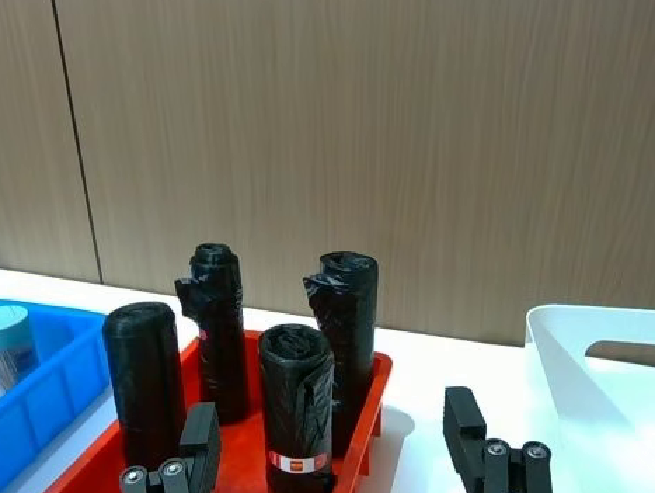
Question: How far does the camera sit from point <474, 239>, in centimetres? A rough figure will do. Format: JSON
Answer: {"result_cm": 58}

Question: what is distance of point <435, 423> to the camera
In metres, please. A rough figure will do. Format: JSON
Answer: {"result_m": 0.50}

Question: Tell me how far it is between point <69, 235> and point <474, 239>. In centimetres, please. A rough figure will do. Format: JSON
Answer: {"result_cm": 53}

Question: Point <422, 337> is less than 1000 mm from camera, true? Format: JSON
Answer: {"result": true}

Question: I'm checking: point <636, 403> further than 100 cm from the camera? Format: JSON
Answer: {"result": false}

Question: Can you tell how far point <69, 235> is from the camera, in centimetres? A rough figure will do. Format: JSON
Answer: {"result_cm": 75}

